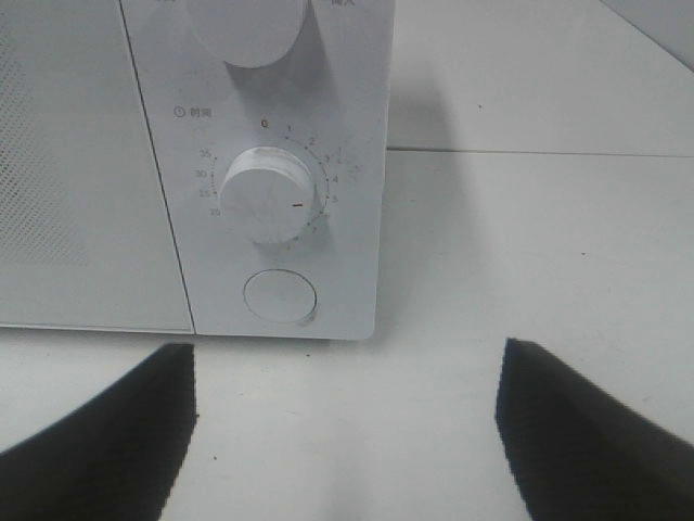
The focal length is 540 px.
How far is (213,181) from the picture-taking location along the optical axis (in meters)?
0.227

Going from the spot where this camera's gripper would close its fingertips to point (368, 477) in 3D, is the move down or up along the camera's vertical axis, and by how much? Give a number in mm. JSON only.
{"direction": "down", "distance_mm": 73}

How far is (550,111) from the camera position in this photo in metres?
0.562

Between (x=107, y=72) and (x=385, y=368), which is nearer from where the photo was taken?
(x=107, y=72)

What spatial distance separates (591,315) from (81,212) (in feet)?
0.924

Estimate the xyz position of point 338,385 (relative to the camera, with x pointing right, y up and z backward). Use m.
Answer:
(-0.004, -0.075, -0.279)

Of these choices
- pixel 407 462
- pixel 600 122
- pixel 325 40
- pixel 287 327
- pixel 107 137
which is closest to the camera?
pixel 325 40

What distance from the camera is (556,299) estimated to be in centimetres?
33.5

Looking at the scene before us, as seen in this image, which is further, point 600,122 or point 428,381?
point 600,122

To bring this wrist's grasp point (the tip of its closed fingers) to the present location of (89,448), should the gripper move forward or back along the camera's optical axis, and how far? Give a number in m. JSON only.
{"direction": "back", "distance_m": 0.045}

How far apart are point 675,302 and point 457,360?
0.150 meters

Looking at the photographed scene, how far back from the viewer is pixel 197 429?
25.8 centimetres

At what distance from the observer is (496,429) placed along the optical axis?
0.260m

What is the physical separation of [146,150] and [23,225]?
7.7cm

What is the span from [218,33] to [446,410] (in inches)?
7.83

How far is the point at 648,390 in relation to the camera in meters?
0.282

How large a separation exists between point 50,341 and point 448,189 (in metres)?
0.297

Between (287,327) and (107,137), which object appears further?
(287,327)

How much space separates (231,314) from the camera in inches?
10.73

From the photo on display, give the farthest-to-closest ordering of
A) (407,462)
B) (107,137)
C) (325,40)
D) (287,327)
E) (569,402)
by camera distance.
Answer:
(287,327)
(407,462)
(107,137)
(325,40)
(569,402)

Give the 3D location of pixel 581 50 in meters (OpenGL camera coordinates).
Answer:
(0.311, 0.251, -0.725)

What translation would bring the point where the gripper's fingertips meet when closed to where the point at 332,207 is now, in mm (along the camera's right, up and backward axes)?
(-7, 45, -111)

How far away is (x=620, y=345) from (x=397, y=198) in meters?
0.189

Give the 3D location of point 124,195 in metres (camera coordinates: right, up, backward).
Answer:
(-0.096, 0.019, -0.235)

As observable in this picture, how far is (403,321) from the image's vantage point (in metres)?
0.317

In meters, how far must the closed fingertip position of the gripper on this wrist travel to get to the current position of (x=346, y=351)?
0.180

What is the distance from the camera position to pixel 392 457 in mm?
248
